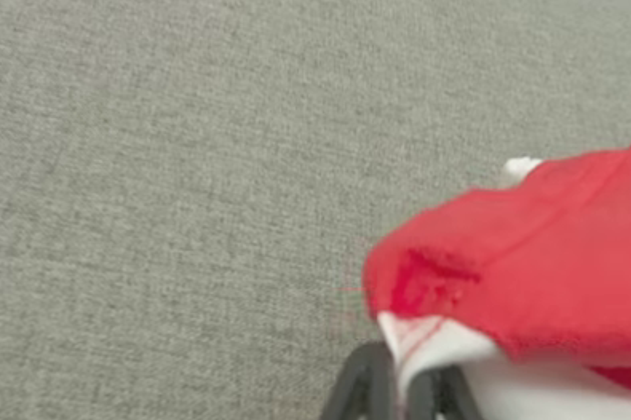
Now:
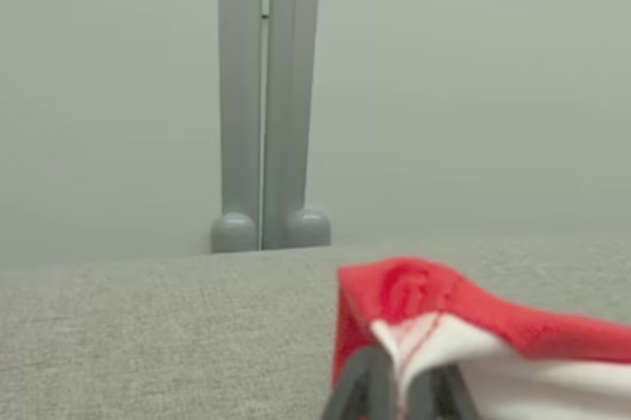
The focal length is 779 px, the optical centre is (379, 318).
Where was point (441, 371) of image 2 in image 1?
on the gripper
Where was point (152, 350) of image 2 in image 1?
out of view
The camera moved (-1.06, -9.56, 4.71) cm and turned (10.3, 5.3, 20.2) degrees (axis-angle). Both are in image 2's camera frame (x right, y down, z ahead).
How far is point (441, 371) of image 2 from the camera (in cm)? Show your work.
Same point in image 1: it moves with the camera, so can't triangulate
Depth by eye ~ 9.4 cm
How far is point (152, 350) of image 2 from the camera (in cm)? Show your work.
Same point in image 1: out of view, so can't triangulate
Depth by eye ~ 28.9 cm
